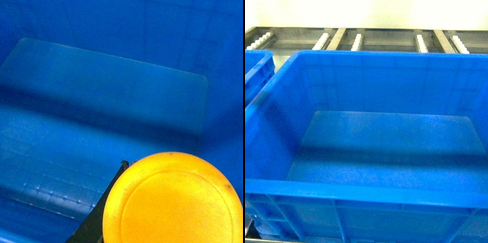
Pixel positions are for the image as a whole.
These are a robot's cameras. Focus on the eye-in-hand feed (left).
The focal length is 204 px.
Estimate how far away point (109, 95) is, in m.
0.370
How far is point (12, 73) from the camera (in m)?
0.389
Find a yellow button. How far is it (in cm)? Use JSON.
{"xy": [174, 199], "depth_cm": 6.1}
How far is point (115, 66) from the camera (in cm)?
39.2
